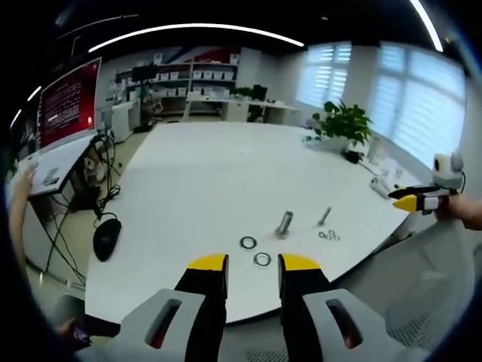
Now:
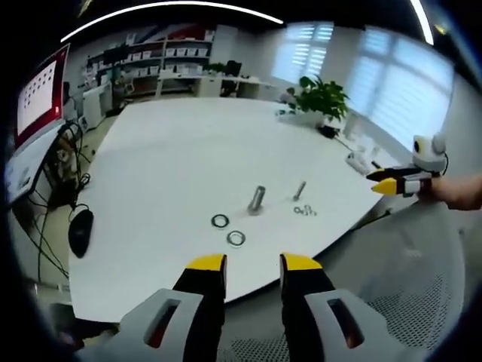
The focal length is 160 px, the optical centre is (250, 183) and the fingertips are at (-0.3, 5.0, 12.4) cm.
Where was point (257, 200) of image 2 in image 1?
[284, 224]
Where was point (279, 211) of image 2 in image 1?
[304, 235]
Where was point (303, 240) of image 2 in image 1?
[326, 264]
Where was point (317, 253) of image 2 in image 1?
[338, 276]
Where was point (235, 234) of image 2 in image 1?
[261, 256]
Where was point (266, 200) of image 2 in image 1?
[293, 225]
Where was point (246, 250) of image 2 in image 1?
[272, 270]
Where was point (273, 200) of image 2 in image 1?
[299, 225]
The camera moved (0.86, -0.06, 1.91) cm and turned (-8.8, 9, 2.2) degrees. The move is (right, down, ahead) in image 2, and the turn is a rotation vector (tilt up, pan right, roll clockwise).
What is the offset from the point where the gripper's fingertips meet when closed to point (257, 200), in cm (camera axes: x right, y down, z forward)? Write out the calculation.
Match in image 1: (284, 224)
Lens distortion: small
Corrected for the turn = (284, 224) rotated by (8.8, -9, -2.2) degrees = (259, 197)
Shift in y = 197 − 200 = -3 px, too small to triangulate
Estimated depth ≈ 31.7 cm
Right of the camera = (x − centre x) × depth / focal length = (257 − 250) × 31.7 / 160 = 1.4 cm
Down from the camera = (y − centre y) × depth / focal length = (200 − 183) × 31.7 / 160 = 3.4 cm
From the fingertips = (right, down, depth) − fingertips = (1.4, 3.4, 31.7) − (-0.3, 5.0, 12.4) = (1.7, -1.6, 19.3) cm
Between the fingers? no
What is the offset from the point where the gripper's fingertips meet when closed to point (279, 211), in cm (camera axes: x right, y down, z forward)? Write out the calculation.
Match in image 1: (304, 235)
Lens distortion: small
Corrected for the turn = (304, 235) rotated by (8.8, -9, -2.2) degrees = (277, 206)
Shift in y = 206 − 211 = -5 px, too small to triangulate
Estimated depth ≈ 36.3 cm
Right of the camera = (x − centre x) × depth / focal length = (279 − 250) × 36.3 / 160 = 6.6 cm
Down from the camera = (y − centre y) × depth / focal length = (211 − 183) × 36.3 / 160 = 6.4 cm
From the fingertips = (right, down, depth) − fingertips = (6.6, 6.4, 36.3) − (-0.3, 5.0, 12.4) = (6.9, 1.4, 23.9) cm
Between the fingers? no
